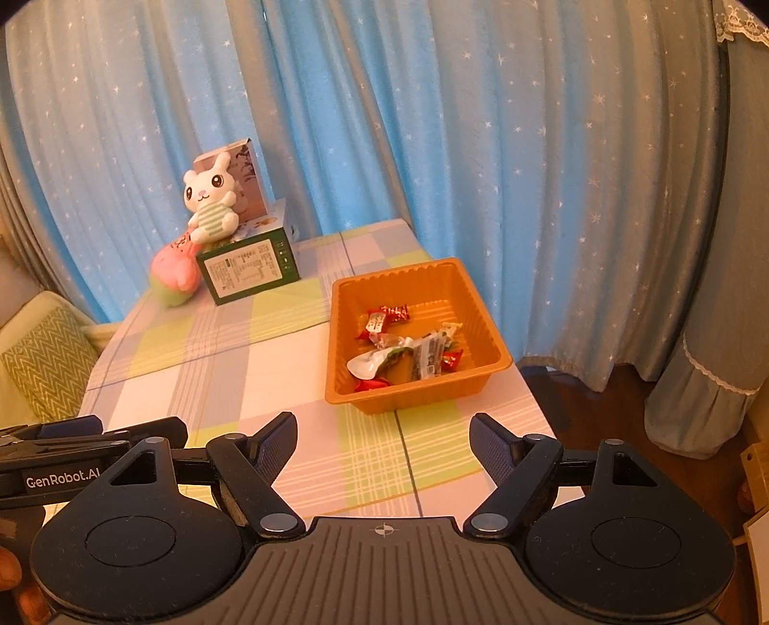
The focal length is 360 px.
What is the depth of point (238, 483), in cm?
6.8
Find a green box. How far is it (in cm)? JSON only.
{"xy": [257, 259], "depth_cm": 72.0}
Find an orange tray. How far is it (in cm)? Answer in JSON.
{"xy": [439, 292], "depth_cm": 61.3}
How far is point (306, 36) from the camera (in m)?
0.691
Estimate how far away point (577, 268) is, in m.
1.070
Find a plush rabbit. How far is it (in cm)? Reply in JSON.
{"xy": [209, 193], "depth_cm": 65.7}
